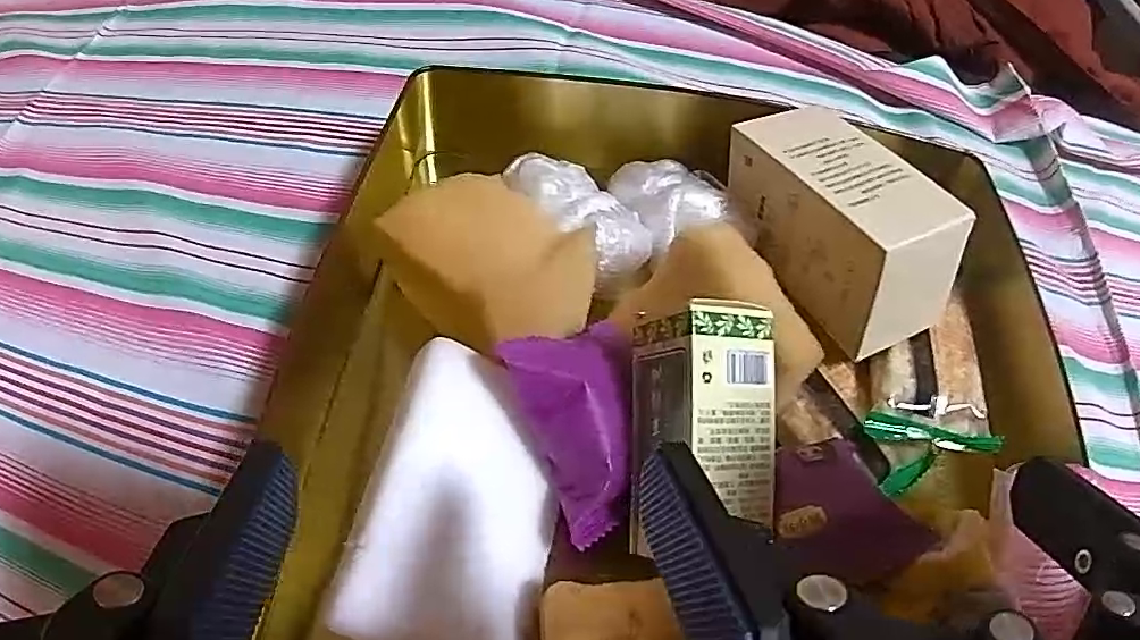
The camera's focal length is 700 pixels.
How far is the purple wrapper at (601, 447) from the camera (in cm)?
20.8
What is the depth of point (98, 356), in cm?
27.1
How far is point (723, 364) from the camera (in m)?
0.174
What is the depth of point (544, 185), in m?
0.273
